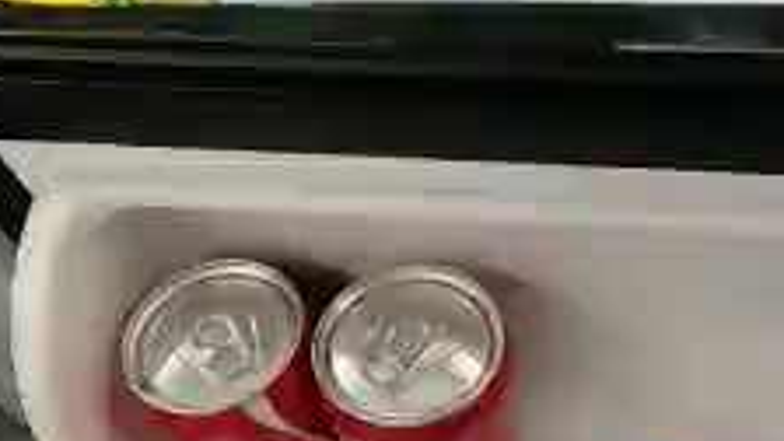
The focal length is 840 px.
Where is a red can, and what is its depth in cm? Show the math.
Position in the image: (411, 348)
Opposite edges: (334, 417), (505, 404)
Size in the image = sqrt((505 - 334)^2 + (417 - 404)^2) = 171 px
Real size: about 4.7 cm
Depth = focal length * real size / size in the image = 840 * 4.7 / 171 = 23.1 cm
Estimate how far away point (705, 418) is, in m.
0.28
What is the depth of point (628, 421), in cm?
28.6
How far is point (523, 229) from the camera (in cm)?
22.7
